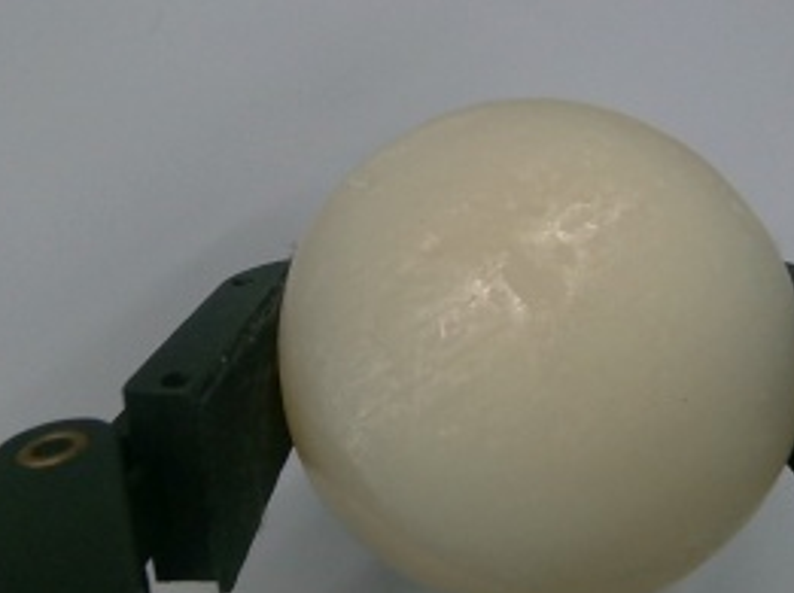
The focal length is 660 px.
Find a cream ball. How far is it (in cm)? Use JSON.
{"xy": [543, 342], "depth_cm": 7.0}
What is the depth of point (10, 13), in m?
0.195
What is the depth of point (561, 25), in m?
0.195
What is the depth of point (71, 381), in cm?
15.0
